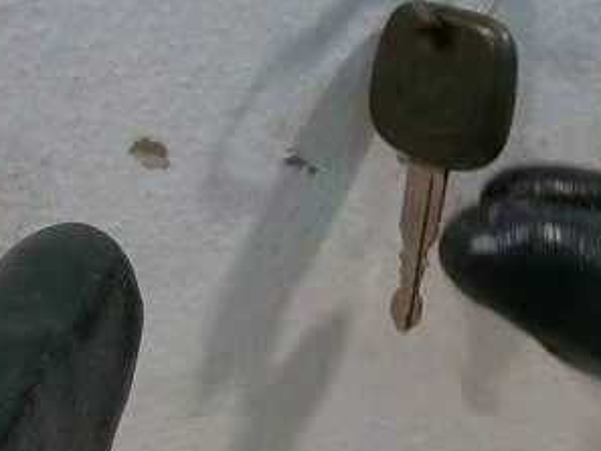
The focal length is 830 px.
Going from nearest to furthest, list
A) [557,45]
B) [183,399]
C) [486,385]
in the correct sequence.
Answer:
[557,45], [183,399], [486,385]

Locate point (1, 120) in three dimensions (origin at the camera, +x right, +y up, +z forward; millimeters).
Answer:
(-57, 20, 160)

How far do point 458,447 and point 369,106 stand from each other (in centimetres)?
13.0

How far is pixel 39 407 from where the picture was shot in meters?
0.069

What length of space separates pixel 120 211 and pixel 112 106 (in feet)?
0.081

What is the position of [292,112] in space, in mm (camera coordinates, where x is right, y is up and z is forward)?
(-2, 24, 177)

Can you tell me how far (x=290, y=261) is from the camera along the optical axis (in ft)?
0.650

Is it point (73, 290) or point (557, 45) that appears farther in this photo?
point (557, 45)

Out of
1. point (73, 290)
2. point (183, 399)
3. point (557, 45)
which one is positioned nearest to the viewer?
point (73, 290)

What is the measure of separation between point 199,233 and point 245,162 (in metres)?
0.020

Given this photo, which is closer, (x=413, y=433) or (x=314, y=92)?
(x=314, y=92)

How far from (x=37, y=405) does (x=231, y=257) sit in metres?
0.125

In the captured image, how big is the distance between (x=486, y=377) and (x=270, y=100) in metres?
0.116

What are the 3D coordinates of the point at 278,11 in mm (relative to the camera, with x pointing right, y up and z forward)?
(-4, 42, 164)

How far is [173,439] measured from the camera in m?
0.221

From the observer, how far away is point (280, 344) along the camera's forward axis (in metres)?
0.212

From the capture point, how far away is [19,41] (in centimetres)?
15.3

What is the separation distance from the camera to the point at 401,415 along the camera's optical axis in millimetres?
241

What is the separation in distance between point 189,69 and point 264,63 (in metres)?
0.015

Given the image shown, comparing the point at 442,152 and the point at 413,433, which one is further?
the point at 413,433

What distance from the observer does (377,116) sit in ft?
0.592

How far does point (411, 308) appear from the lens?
0.708 ft

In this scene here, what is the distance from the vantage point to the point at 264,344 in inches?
8.30
